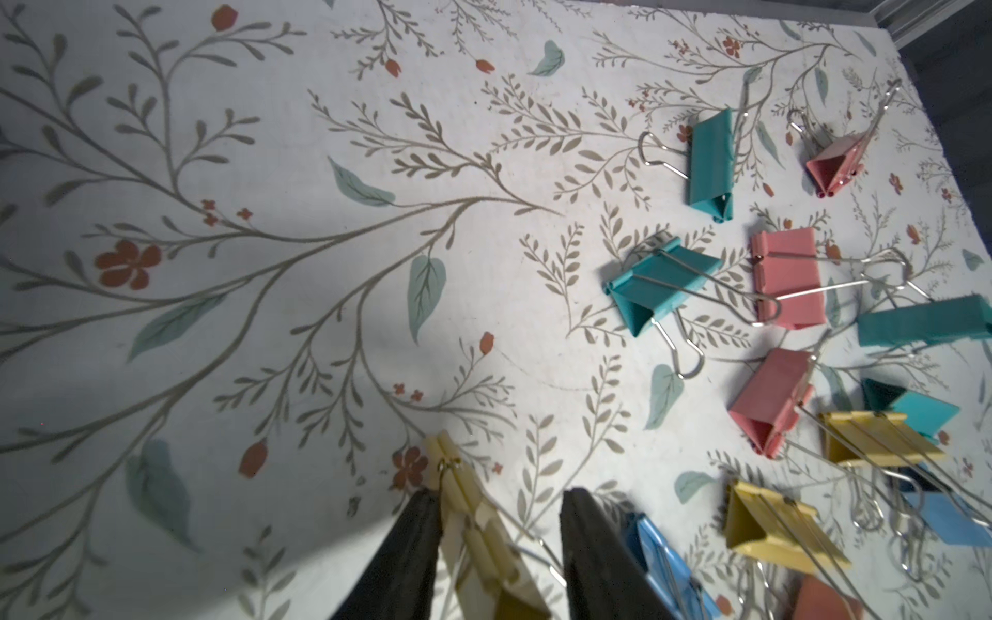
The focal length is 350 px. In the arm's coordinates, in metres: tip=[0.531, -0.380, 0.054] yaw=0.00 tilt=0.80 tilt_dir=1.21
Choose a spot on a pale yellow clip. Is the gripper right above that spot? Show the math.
Pale yellow clip: pixel (467, 510)
Going straight down, the gripper lands at: (495, 506)
Error right in the picture: about -0.009 m
Error up in the picture: about 0.000 m
Picture right, in the arm's axes = (cos(yaw), sin(yaw)) = (cos(0.00), sin(0.00)) = (1.000, 0.000)
Picture up, in the arm's axes = (-sin(yaw), cos(yaw)) = (0.000, 1.000)
Move = error right * picture right + error up * picture up = -0.009 * (1.000, 0.000) + 0.000 * (0.000, 1.000) = (-0.009, 0.000) m
Target = tip + move = (0.531, -0.380) + (-0.009, 0.000) = (0.522, -0.380) m
Distance to move = sqrt((-0.009)^2 + 0.000^2) = 0.009 m
Lined up (within 0.02 m)? 0.009 < 0.02, so yes
